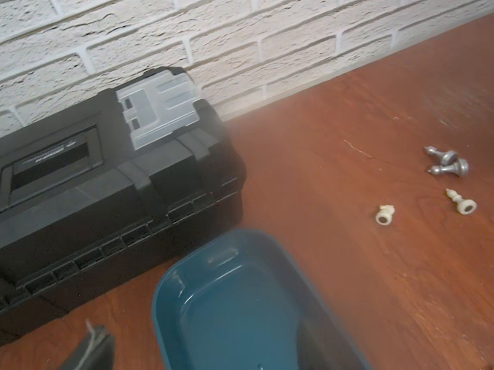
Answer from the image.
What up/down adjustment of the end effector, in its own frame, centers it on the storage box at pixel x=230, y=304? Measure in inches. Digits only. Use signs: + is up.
-8.7
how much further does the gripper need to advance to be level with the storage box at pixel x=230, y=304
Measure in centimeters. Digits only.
18.7
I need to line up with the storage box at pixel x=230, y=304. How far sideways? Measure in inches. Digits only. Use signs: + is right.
1.0
